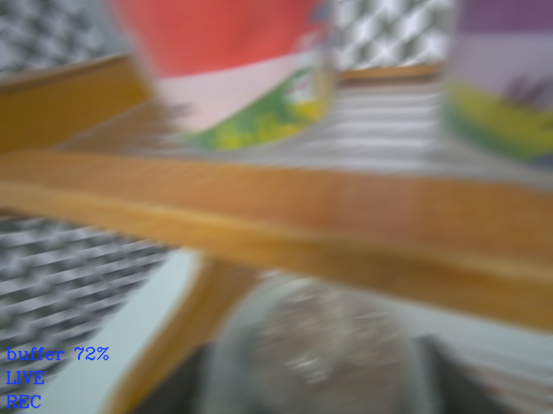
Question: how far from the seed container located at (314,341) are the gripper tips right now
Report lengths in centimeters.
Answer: 1.5

